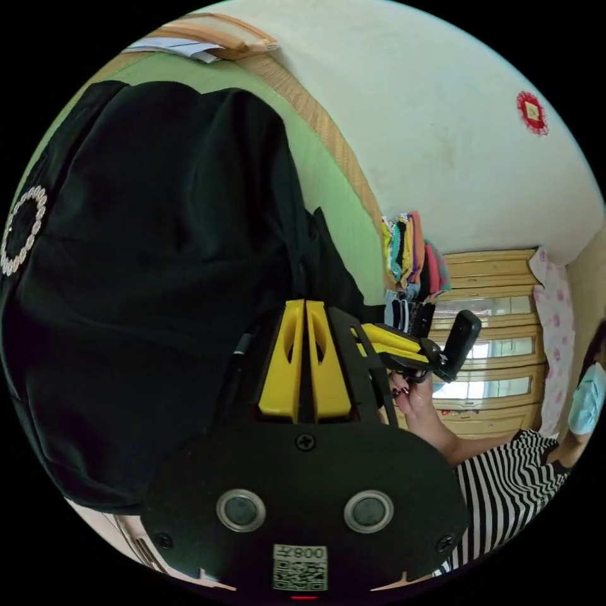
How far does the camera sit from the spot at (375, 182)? 80.1cm
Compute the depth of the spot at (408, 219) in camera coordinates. 89.0cm
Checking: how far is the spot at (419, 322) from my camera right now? 109.3cm
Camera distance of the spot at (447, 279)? 109.3cm
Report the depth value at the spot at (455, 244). 123.1cm
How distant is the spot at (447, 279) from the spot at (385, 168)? 93.2cm
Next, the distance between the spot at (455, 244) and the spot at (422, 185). 88.0cm
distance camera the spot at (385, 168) 69.3cm
